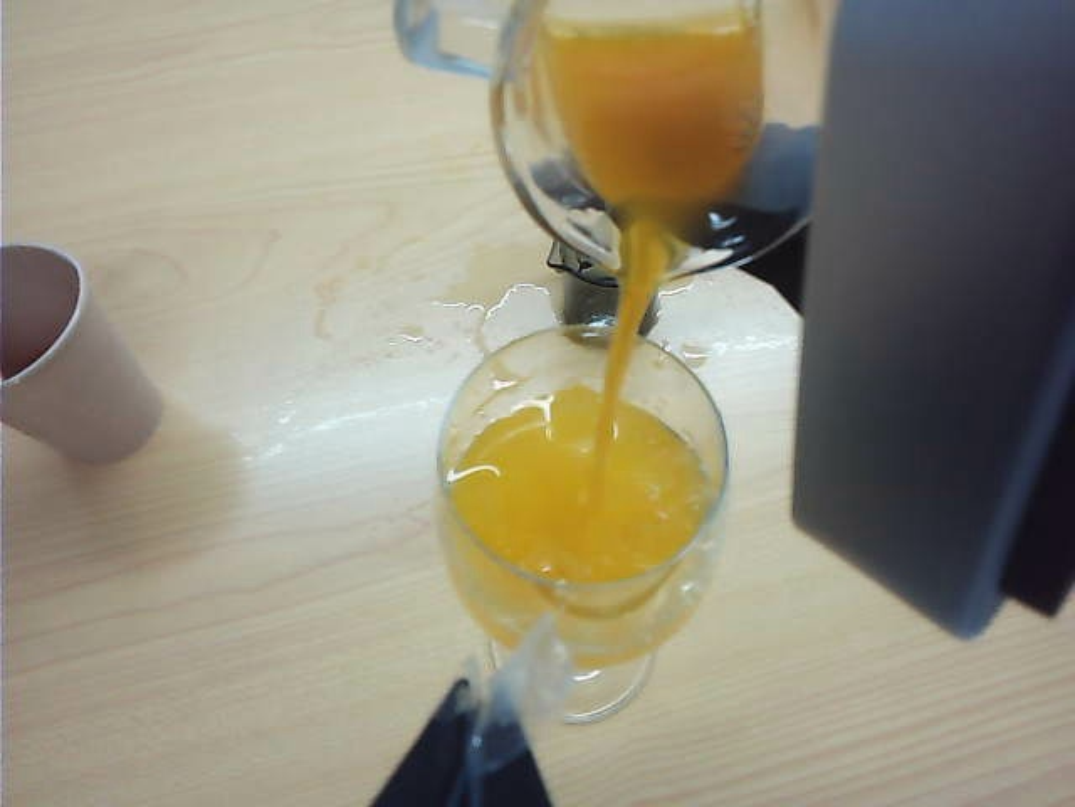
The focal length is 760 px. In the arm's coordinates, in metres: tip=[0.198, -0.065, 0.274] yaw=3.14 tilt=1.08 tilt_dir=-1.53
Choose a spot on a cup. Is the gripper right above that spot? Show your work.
Cup: pixel (76, 390)
Spot straight below the gripper: below the picture
Offset right in the picture ≈ -0.210 m
Offset up in the picture ≈ 0.160 m
Picture right, in the arm's axes = (cos(yaw), sin(yaw)) = (cos(3.14), sin(3.14)) = (-1.000, 0.002)
Picture up, in the arm's axes = (-sin(yaw), cos(yaw)) = (-0.002, -1.000)
Move = offset right × picture right + offset up × picture up = -0.210 × (-1.000, 0.002) + 0.160 × (-0.002, -1.000) = (0.210, -0.160) m
Target = tip + move = (0.198, -0.065) + (0.210, -0.160) = (0.408, -0.225) m
Distance to move = √(0.210² + (-0.160)²) = 0.264 m
Lined up (within 0.02 m)? 0.264 ≥ 0.02, so no
